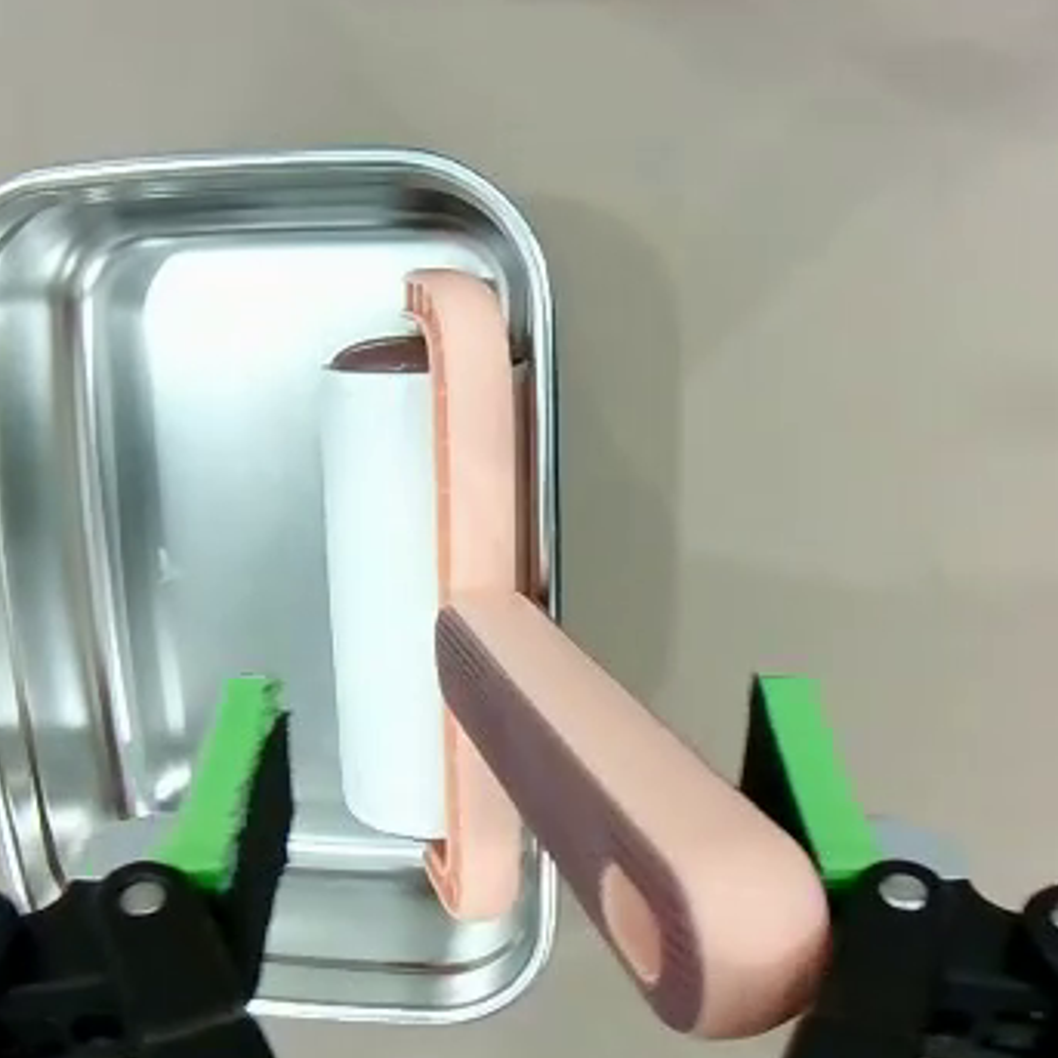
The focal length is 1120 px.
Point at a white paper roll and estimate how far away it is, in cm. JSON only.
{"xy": [384, 547], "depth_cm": 21.6}
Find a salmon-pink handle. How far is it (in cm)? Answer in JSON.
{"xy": [704, 896], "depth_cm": 10.1}
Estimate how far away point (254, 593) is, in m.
0.269
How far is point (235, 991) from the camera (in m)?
0.083
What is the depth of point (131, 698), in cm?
27.2
